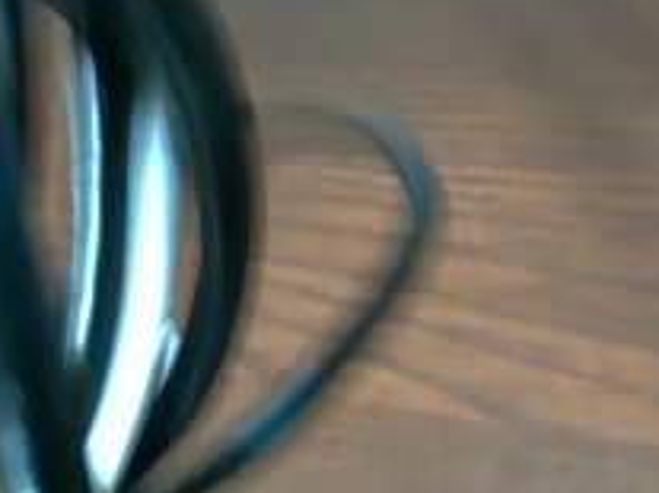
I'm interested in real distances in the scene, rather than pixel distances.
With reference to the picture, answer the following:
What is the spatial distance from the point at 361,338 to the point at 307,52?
0.429 feet

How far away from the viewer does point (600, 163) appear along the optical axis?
14.73 inches

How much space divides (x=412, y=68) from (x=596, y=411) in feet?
0.50

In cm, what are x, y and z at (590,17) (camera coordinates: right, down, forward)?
(8.8, -7.9, 39.6)

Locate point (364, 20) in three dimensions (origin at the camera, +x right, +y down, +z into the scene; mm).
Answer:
(11, -91, 438)

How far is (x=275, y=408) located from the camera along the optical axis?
390 millimetres

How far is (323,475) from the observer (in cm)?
37.2

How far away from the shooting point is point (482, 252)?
37.9 cm

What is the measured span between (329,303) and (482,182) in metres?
0.07

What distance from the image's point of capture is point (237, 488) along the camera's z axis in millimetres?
385

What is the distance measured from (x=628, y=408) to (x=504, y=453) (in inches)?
1.56

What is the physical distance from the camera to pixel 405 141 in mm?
410

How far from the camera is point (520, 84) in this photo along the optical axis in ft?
1.31

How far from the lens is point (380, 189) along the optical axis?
407mm

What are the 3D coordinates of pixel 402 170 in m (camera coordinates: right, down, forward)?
(0.025, -0.028, 0.406)

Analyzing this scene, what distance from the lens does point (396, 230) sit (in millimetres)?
397

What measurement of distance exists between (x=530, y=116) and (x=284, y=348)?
12.0 cm
